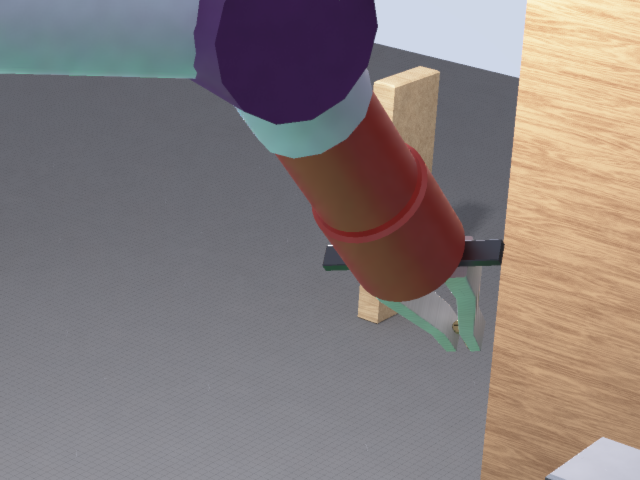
> What is the distance between the camera and the spot at (361, 395), in m? Number only.
3.66
> please estimate depth for the spot at (630, 47)
(Unit: m) Number only.
2.52
> What's the distance to the spot at (209, 44) from the camera position, in m? Number only.
0.77
> Is distance camera to the spot at (174, 332) smaller than 7.6m? (yes/no)
Yes
> Any idea how far the spot at (630, 47) is from the spot at (209, 44), in m? Number only.
1.81
